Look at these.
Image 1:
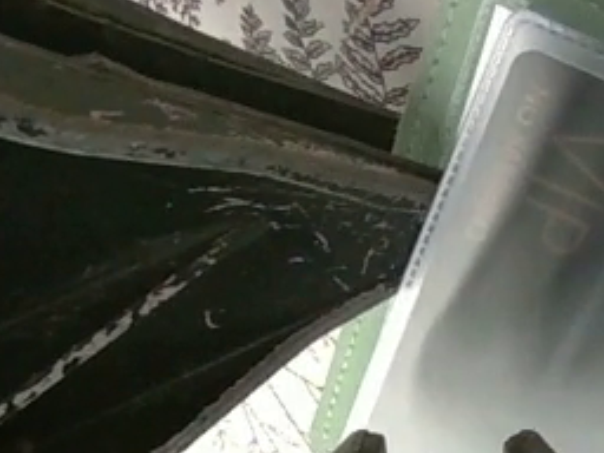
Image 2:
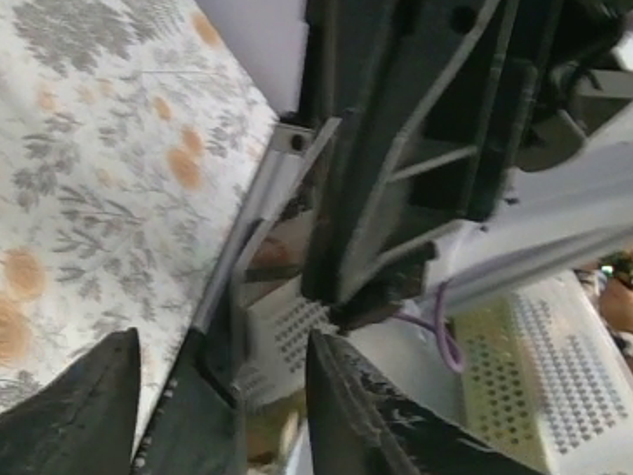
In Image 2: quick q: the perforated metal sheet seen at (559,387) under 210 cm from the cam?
yes
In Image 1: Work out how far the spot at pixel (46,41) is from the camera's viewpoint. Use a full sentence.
The photo places the spot at pixel (46,41) at a depth of 13.8 cm.
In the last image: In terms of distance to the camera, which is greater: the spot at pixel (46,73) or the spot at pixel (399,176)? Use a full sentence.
Between the spot at pixel (399,176) and the spot at pixel (46,73), the one that lies farther from the camera is the spot at pixel (46,73).
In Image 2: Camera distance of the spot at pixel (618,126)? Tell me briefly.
The spot at pixel (618,126) sits 38.4 cm from the camera.
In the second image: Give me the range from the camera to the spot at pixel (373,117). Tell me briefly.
The spot at pixel (373,117) sits 19.2 cm from the camera.
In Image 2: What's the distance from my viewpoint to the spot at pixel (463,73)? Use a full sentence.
The spot at pixel (463,73) is at a depth of 22.4 cm.
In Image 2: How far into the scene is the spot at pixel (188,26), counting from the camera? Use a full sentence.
In camera coordinates, the spot at pixel (188,26) has a depth of 72.6 cm.
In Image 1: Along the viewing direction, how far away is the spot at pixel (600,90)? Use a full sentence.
The camera is separated from the spot at pixel (600,90) by 14.3 cm.
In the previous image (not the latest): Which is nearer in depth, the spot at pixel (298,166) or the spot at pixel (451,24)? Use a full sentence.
Comparing how far the spot at pixel (298,166) and the spot at pixel (451,24) are from the camera, the nearer is the spot at pixel (298,166).
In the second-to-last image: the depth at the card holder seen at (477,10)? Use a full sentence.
The card holder seen at (477,10) is at a depth of 15.7 cm.
